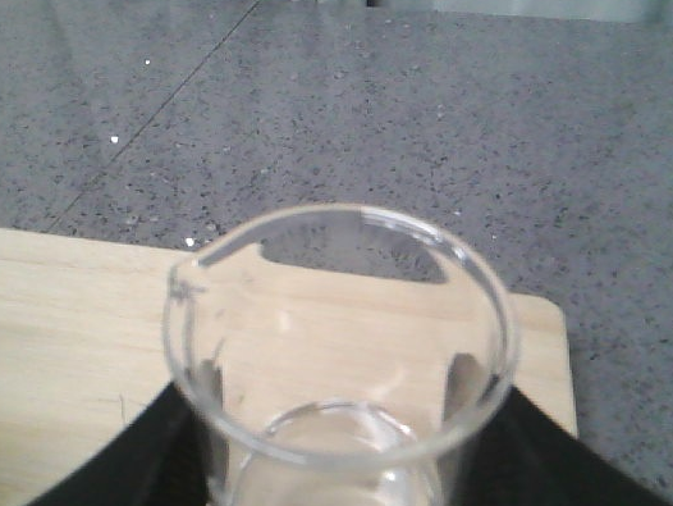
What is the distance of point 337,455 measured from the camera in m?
0.082

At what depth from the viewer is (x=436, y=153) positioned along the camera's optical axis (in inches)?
12.78

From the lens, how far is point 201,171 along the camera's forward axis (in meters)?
0.312

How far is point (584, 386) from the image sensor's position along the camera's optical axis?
0.211 metres

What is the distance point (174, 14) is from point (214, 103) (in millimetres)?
151

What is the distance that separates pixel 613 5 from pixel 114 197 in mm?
379

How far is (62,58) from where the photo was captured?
416mm

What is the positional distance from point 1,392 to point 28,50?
0.317 metres

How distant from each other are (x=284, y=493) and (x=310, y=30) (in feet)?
1.315

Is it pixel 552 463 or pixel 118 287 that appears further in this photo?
pixel 118 287

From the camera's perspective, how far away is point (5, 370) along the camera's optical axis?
19.5cm

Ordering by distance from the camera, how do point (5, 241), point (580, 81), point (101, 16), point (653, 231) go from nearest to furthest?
point (5, 241) < point (653, 231) < point (580, 81) < point (101, 16)

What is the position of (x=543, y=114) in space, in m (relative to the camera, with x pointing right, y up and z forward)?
(0.117, 0.078, 0.354)

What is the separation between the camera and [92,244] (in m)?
0.241

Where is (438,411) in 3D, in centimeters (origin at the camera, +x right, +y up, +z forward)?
(2.2, -3.4, 13.7)

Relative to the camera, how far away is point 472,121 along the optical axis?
0.349m

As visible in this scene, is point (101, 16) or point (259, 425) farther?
point (101, 16)

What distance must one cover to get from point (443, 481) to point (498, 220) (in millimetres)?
185

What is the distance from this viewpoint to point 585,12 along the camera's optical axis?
46.2cm

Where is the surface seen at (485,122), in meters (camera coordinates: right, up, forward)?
(0.083, 0.073, 0.348)

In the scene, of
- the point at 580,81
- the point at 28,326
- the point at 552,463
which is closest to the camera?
the point at 552,463

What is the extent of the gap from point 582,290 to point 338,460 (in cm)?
19.0

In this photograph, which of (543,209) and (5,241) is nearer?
(5,241)
